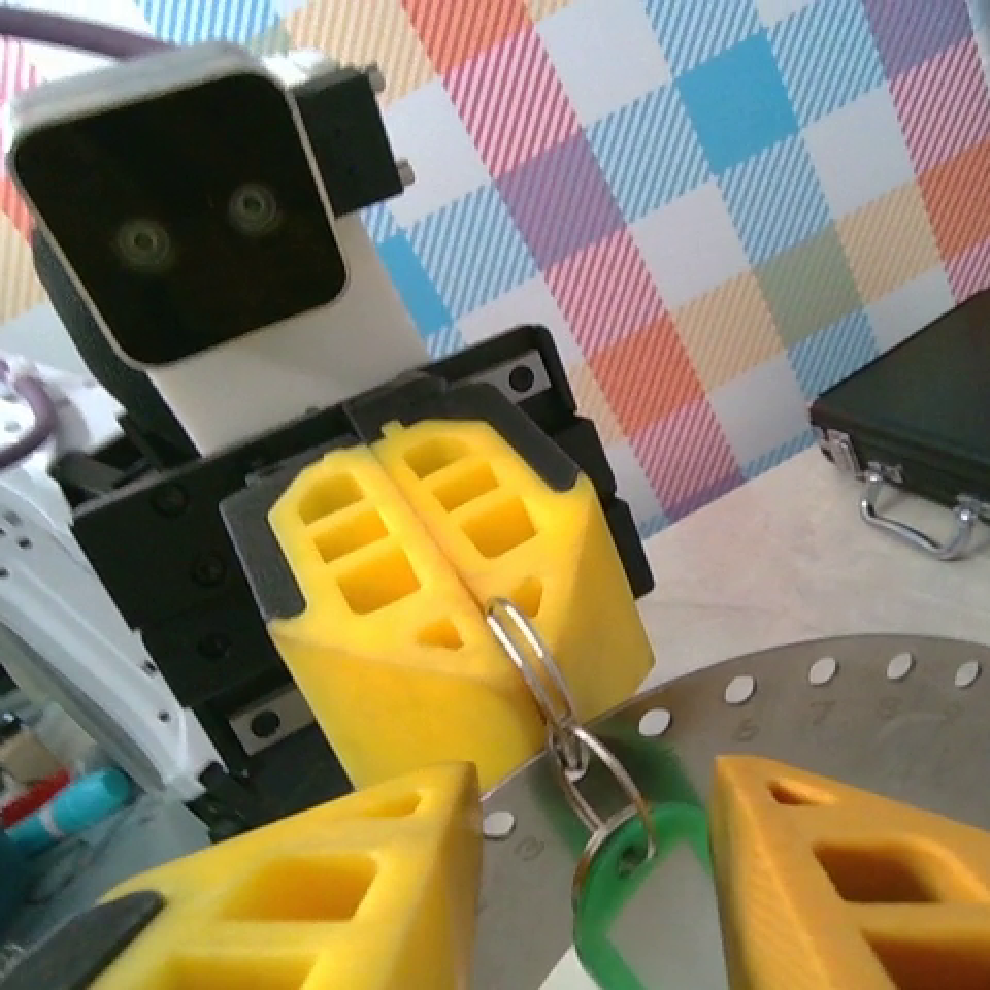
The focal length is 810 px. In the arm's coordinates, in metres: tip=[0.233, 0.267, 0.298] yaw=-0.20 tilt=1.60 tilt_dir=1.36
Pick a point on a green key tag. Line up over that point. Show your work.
Green key tag: pixel (646, 933)
Where the gripper would land: (604, 820)
Gap right in the picture ≈ -0.003 m
Gap up in the picture ≈ 0.001 m
Picture right, in the arm's axes = (cos(yaw), sin(yaw)) = (cos(-0.20), sin(-0.20)) = (0.980, -0.199)
Picture up, in the arm's axes = (-sin(yaw), cos(yaw)) = (0.199, 0.980)
Move = gap right × picture right + gap up × picture up = -0.003 × (0.980, -0.199) + 0.001 × (0.199, 0.980) = (-0.003, 0.002) m
Target = tip + move = (0.233, 0.267) + (-0.003, 0.002) = (0.230, 0.269) m
Distance to move = √((-0.003)² + 0.002²) = 0.004 m
Already lined up (within 0.02 m)? 0.004 < 0.02, so yes
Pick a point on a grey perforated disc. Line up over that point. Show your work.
Grey perforated disc: pixel (894, 731)
Where the gripper would land: (604, 820)
Gap right in the picture ≈ 0.035 m
Gap up in the picture ≈ 0.016 m
Picture right, in the arm's axes = (cos(yaw), sin(yaw)) = (cos(-0.20), sin(-0.20)) = (0.980, -0.199)
Picture up, in the arm's axes = (-sin(yaw), cos(yaw)) = (0.199, 0.980)
Move = gap right × picture right + gap up × picture up = 0.035 × (0.980, -0.199) + 0.016 × (0.199, 0.980) = (0.037, 0.009) m
Target = tip + move = (0.233, 0.267) + (0.037, 0.009) = (0.270, 0.276) m
Distance to move = √(0.037² + 0.009²) = 0.038 m
Already lined up (within 0.02 m)? 0.038 ≥ 0.02, so no
